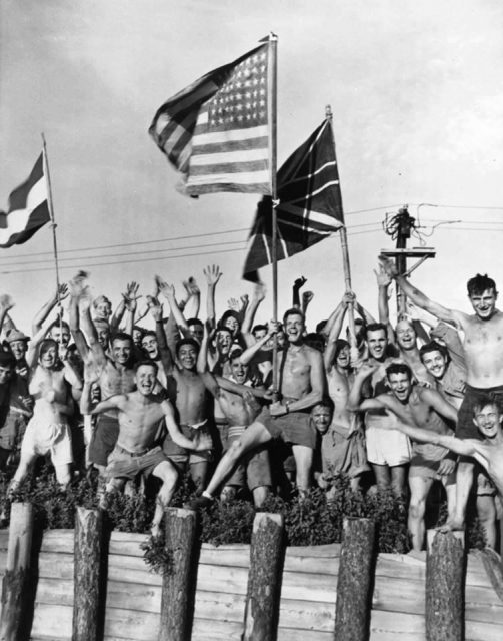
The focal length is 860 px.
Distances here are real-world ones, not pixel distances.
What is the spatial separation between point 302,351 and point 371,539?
9.51 ft

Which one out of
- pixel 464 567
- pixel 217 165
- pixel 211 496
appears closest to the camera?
pixel 464 567

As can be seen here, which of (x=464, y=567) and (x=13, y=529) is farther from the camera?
(x=13, y=529)

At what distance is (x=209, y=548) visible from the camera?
9219 millimetres

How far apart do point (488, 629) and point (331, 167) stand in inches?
275

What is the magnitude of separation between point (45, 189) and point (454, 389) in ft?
23.6

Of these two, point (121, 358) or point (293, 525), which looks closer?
point (293, 525)

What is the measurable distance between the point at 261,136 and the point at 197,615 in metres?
6.38

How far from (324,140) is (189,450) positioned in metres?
5.18

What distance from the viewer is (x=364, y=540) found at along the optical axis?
8445 mm

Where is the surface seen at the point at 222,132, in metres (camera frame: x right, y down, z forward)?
(-0.41, -2.64, 12.05)

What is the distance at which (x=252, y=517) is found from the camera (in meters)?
9.28

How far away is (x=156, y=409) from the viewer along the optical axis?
10414mm

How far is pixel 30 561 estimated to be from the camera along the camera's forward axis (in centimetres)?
992

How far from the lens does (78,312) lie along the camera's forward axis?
40.2ft

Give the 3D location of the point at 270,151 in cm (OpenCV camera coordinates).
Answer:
(26, -232, 1179)

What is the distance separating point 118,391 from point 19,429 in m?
1.66

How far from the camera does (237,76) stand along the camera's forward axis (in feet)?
39.9

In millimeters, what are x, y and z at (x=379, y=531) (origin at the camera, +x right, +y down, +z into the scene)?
(1302, 2142, 8703)

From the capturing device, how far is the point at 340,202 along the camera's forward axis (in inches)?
493

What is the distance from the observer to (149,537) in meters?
9.37

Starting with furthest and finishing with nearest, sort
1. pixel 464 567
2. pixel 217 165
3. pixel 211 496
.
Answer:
1. pixel 217 165
2. pixel 211 496
3. pixel 464 567
